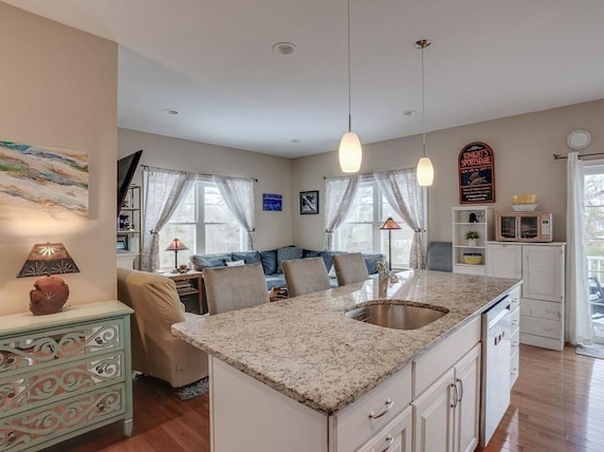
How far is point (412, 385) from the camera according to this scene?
4.27 feet

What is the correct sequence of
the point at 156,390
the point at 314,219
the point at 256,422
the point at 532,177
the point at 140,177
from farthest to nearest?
the point at 314,219
the point at 140,177
the point at 532,177
the point at 156,390
the point at 256,422

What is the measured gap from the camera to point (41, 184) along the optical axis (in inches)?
89.3

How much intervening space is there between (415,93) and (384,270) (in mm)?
2057

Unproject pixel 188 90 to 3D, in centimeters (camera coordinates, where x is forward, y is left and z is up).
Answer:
(340, 112, 135)

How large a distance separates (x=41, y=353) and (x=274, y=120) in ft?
11.0

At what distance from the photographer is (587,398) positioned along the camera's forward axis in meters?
2.59

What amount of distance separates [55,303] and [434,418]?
225cm

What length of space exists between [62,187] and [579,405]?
13.5 feet

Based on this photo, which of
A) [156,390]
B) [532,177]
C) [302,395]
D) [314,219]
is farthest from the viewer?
[314,219]

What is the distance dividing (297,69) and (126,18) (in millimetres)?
1290

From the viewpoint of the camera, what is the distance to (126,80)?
319cm

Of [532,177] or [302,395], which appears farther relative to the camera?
[532,177]

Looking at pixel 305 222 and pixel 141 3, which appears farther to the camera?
pixel 305 222

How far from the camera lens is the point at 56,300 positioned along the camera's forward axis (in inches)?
85.0

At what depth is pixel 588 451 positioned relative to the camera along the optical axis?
200cm

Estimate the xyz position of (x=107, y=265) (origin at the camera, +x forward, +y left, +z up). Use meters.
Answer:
(2.58, 1.45, -0.30)

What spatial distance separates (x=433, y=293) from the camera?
225 centimetres

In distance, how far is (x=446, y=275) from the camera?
300 cm

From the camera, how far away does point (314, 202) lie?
21.0 feet

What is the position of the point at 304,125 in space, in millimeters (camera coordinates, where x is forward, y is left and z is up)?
(4530, -37, 1362)

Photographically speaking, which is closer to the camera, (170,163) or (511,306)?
(511,306)

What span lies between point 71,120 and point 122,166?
729 millimetres
